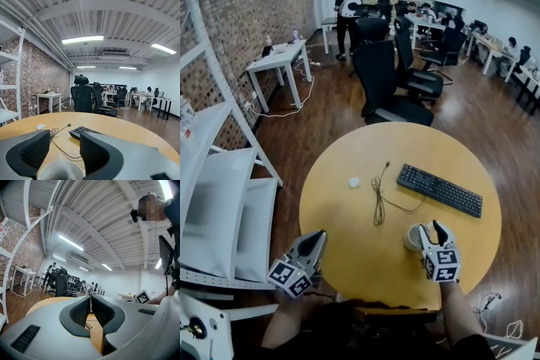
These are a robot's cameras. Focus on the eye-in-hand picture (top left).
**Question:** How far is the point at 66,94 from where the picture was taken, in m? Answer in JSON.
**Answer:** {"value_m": 4.731}

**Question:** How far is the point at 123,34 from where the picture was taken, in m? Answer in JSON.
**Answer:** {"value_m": 2.358}

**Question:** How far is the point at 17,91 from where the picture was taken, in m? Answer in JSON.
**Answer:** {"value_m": 0.724}

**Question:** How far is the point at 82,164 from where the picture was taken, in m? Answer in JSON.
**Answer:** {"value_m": 0.195}

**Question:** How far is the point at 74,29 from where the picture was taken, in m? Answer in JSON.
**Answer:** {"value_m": 2.010}

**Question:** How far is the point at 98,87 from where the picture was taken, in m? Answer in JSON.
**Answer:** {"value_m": 1.972}

